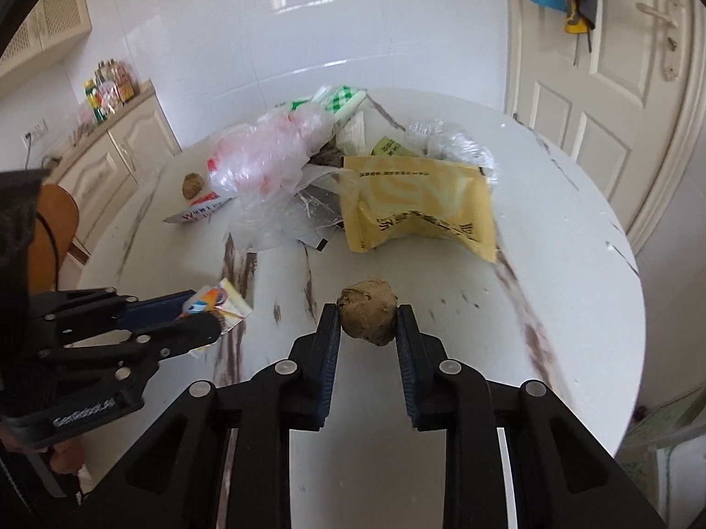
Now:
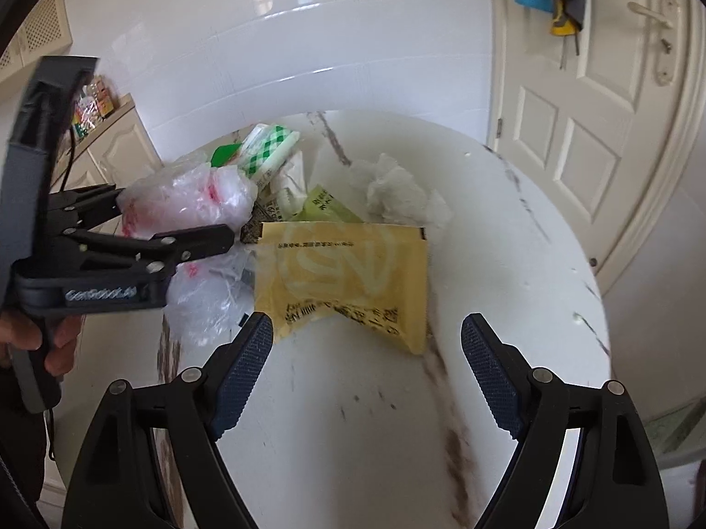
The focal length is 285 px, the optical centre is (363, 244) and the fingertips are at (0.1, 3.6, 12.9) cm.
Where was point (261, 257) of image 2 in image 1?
[345, 182]
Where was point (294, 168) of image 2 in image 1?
[356, 125]
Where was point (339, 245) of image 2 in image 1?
[417, 174]
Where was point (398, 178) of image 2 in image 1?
[452, 134]
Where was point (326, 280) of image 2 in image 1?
[408, 201]
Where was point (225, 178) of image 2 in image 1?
[307, 114]
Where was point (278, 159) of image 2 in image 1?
[346, 114]
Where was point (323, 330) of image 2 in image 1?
[402, 246]
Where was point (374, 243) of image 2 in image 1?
[446, 174]
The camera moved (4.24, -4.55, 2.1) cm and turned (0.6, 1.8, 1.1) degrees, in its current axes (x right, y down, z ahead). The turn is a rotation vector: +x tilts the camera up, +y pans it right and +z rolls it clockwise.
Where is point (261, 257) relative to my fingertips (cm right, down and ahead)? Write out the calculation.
In image 1: (345, 182)
Lens distortion: small
Corrected for the turn = (345, 182) rotated by (-0.6, -1.8, -1.1) degrees = (335, 185)
Parallax in x = 335 - 261 = 74 px
Pixels from centre = 335 - 363 = -28 px
Depth = (focal length * move right - pixels from centre * move ahead) / parallax = (285 * 4.24 - (-28) * 2.1) / 74 = (1208.4 - (-58.8)) / 74 = 1267.2 / 74 = 17.1 cm
Right of the camera ~ -6.5 cm
Down from the camera ~ 0.8 cm
Offset = (right, down, depth) - fingertips = (-6.5, 0.8, 17.1) - (0.1, 3.6, 12.9) = (-6.6, -2.8, 4.2) cm
Is that point where the fingertips would close? no
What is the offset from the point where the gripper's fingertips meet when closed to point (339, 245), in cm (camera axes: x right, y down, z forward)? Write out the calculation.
In image 1: (417, 174)
Lens distortion: small
Corrected for the turn = (417, 174) rotated by (-0.6, -1.8, -1.1) degrees = (406, 177)
Parallax in y = 177 - 245 = -68 px
Pixels from centre = 177 - 244 = -67 px
Depth = (focal length * move down - pixels from centre * move ahead) / parallax = (285 * (-4.55) - (-67) * 2.1) / (-68) = (-1296.75 - (-140.7)) / (-68) = -1156.05 / (-68) = 17.0 cm
Right of the camera = (x - centre x) * depth / focal length = (339 - 363) * 17.0 / 285 = -1.4 cm
Down from the camera = (y - centre y) * depth / focal length = (245 - 244) * 17.0 / 285 = 0.1 cm
Offset = (right, down, depth) - fingertips = (-1.4, 0.1, 17.0) - (0.1, 3.6, 12.9) = (-1.5, -3.5, 4.1) cm
Is that point where the fingertips would close? no
